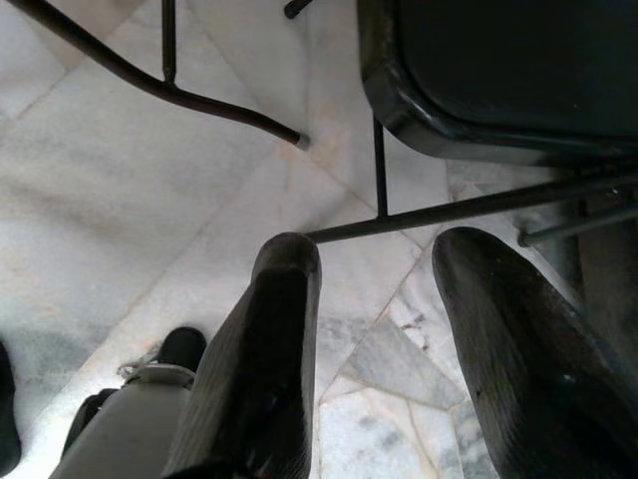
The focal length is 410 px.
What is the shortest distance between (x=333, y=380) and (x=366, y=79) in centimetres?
49.9

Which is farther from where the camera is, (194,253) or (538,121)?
(194,253)

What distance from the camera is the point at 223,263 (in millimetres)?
637

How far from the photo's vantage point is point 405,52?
28.0cm

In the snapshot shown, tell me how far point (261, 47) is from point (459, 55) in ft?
1.628

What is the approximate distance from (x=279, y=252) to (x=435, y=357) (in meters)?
0.673

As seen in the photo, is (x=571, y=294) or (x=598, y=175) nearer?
(x=598, y=175)

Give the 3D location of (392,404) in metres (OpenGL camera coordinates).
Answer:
(0.118, -0.287, -0.669)

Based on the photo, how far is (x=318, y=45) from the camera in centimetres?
72.3

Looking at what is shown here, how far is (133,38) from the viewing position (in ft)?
2.171

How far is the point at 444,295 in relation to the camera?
9.9 cm

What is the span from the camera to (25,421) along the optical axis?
1.811ft

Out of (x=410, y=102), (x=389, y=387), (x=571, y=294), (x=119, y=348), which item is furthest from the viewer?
(x=571, y=294)

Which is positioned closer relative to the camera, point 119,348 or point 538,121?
point 538,121

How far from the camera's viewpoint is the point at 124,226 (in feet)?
2.019

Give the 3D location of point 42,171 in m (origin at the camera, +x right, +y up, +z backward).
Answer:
(-0.420, 0.092, -0.604)

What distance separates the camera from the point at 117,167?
62.6 cm

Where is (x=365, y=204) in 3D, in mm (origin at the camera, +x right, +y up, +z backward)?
(76, 49, -702)

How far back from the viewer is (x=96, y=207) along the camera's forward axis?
612 mm

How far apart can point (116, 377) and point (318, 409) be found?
308 millimetres

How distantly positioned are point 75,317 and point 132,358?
0.101 m

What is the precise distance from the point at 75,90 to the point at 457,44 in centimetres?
59.5

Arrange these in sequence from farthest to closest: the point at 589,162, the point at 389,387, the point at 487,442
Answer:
1. the point at 389,387
2. the point at 589,162
3. the point at 487,442
